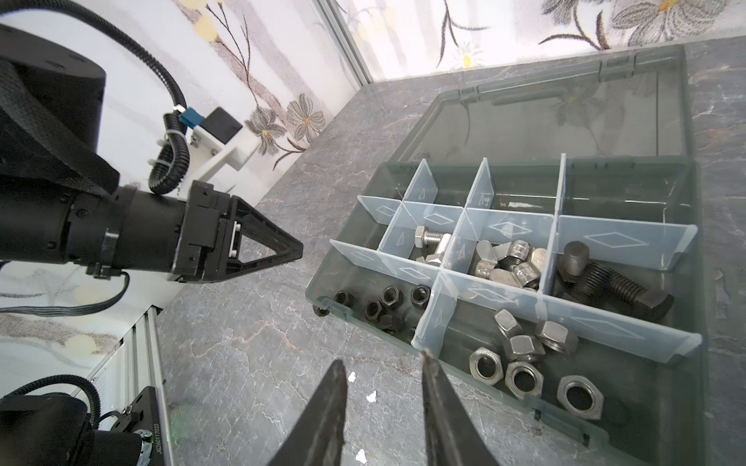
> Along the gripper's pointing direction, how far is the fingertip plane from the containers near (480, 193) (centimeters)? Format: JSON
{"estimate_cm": 19.2}
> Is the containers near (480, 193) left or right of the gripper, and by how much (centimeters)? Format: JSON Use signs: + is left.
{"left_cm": -10.3}
